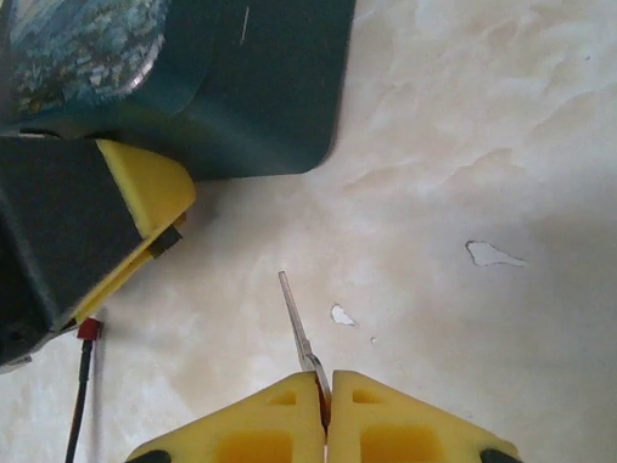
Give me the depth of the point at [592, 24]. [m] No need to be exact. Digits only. 0.13
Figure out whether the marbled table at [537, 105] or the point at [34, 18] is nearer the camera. marbled table at [537, 105]
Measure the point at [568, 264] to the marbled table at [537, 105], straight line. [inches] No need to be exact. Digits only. 2
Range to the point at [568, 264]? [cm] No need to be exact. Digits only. 12
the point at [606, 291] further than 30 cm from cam no
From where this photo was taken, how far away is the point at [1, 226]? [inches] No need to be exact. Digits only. 5
